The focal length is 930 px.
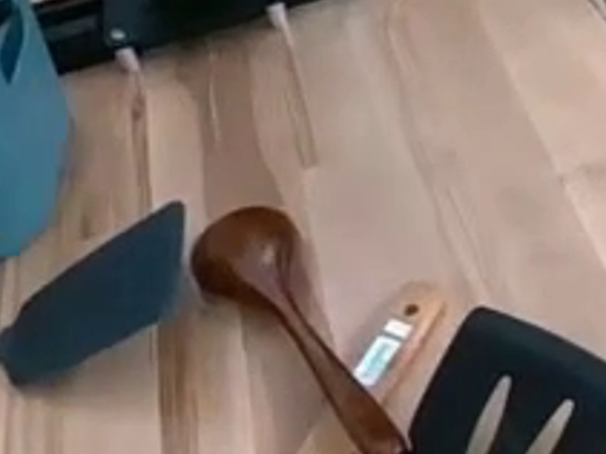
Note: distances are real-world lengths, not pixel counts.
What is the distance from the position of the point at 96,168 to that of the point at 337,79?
16.2 centimetres

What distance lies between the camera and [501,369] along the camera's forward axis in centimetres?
36.6

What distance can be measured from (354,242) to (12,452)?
0.199 m

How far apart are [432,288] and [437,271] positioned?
0.055ft

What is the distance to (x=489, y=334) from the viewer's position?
375mm

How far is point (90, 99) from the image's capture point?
667mm

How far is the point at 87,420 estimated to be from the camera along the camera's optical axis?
45.8cm

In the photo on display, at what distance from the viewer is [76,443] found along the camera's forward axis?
1.474ft

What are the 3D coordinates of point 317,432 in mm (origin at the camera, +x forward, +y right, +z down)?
(407, 7, 91)

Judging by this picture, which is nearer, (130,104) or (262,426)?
(262,426)

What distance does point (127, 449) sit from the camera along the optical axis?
1.437ft

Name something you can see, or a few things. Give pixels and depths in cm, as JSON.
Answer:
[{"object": "dark wooden spoon", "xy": [288, 323], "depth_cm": 44.7}]

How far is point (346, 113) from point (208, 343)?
0.599 ft

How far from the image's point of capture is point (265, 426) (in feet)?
1.399

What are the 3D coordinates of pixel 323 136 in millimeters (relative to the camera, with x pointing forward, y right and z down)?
(571, 14, -53)

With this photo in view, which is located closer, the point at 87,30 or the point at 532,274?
the point at 532,274

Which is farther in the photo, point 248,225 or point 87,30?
point 87,30

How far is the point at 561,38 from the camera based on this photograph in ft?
1.904
